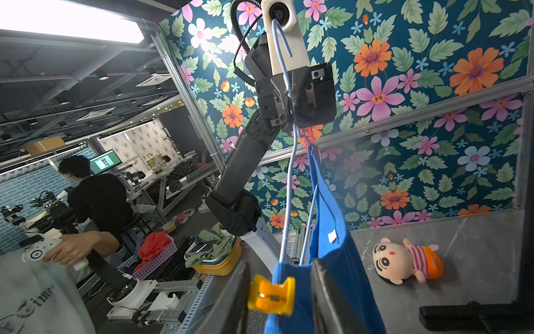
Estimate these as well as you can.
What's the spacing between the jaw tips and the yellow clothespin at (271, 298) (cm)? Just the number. 2.1
